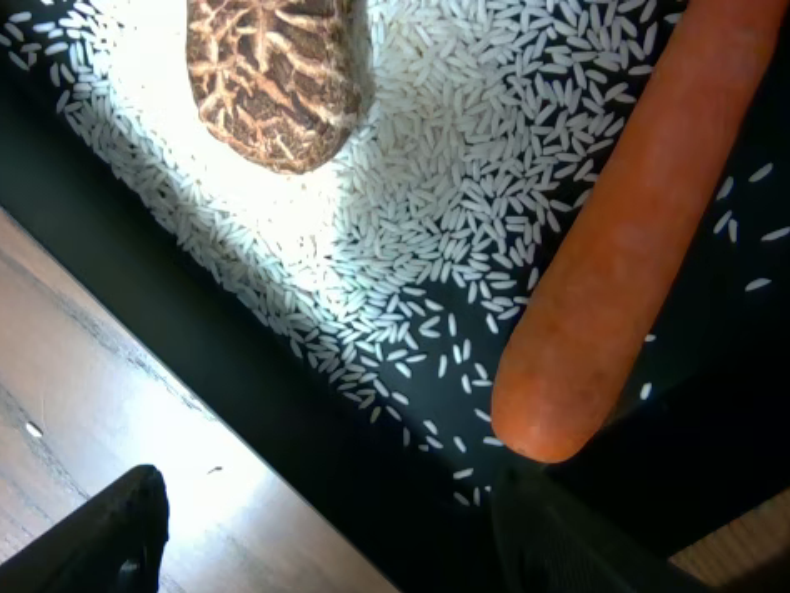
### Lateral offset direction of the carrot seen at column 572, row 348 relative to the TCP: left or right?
right

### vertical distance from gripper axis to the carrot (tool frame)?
0.003 m up

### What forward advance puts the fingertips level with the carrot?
0.044 m

